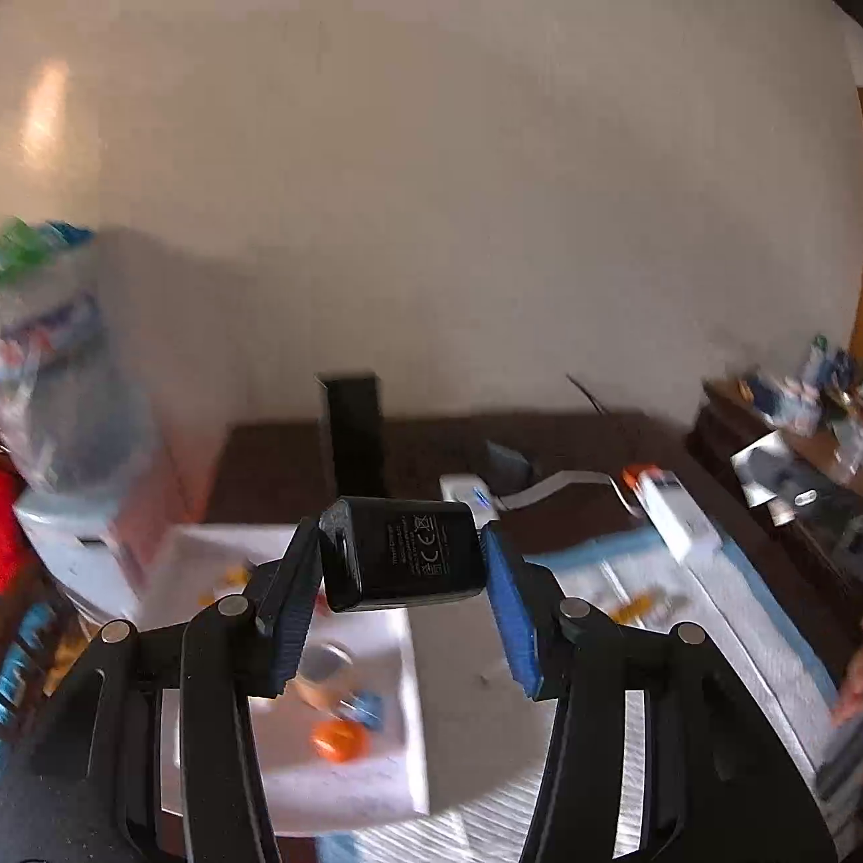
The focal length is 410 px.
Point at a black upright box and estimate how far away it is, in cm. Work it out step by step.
Location: (351, 431)
Endpoints: (321, 437), (382, 433)
Size in the image = sqrt((382 - 321)^2 + (437 - 433)^2) = 61 px
True size ≈ 7.5 cm
Depth = focal length * true size / size in the image = 410 * 7.5 / 61 = 50.4 cm
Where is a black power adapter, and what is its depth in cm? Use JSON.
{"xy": [401, 551], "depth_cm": 10.4}
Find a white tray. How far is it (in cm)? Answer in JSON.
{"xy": [407, 751], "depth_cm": 25.3}
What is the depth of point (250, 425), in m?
0.687
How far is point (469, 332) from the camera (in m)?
0.709
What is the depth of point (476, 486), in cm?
53.8
